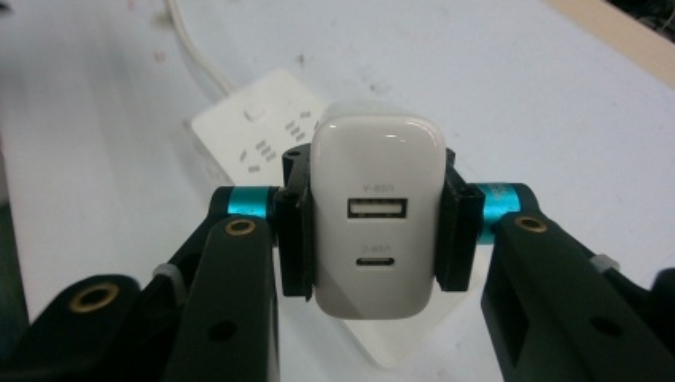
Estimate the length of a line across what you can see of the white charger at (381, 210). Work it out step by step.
True size: about 3.2 cm
Opposite edges: (314, 210), (436, 210)
Size in the image = 436 - 314 = 122 px
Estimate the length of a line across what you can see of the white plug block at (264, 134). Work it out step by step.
True size: about 10.3 cm
Opposite edges: (207, 168), (320, 103)
Size in the image = sqrt((320 - 207)^2 + (168 - 103)^2) = 130 px
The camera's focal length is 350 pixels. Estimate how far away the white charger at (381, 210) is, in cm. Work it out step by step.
Distance = focal length * true size / size in the image = 350 * 3.2 / 122 = 9.2 cm
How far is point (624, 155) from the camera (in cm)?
25.9
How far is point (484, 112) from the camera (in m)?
0.284
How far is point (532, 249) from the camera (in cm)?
6.8
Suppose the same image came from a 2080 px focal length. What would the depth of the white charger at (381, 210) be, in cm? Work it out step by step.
Distance = focal length * true size / size in the image = 2080 * 3.2 / 122 = 54.6 cm
